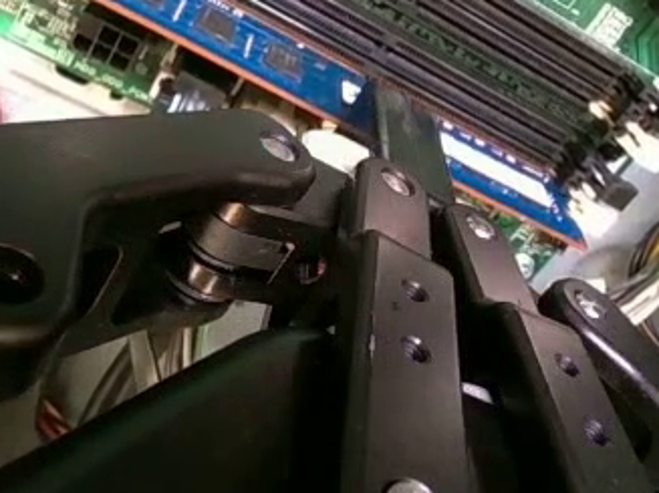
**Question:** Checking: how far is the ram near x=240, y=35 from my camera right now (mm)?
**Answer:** 166 millimetres.

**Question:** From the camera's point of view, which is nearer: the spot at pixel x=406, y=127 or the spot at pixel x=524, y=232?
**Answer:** The spot at pixel x=406, y=127.

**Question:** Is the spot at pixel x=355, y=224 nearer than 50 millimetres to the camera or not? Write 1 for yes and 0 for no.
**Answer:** 0

